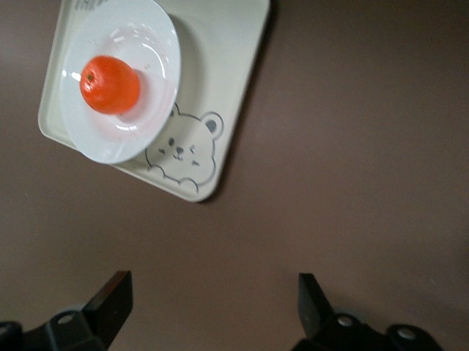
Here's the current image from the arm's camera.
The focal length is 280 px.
[request] If I want the fingers aimed exactly at the orange at x=110, y=83, how do I shift them without going forward?
[reply] Translate 14.6 centimetres to the left and 15.4 centimetres up.
[request] Give the lateral move that would center the gripper on the plate at x=134, y=31.
[reply] Roughly 13.6 centimetres to the left.
[request] How far in front of the end effector tip, along its axis, is the plate at x=134, y=31?
[reply] Around 28.0 centimetres to go.
